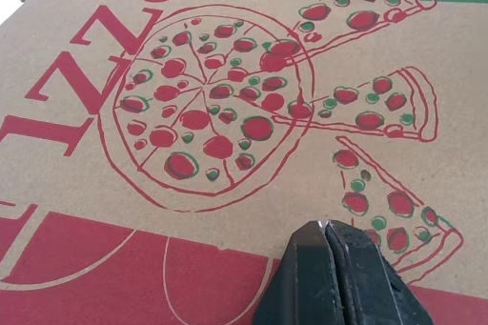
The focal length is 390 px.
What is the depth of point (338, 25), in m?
0.147
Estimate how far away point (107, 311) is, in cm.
9.6
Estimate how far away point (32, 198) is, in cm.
11.6
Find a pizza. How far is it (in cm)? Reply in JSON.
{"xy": [416, 239], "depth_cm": 10.1}
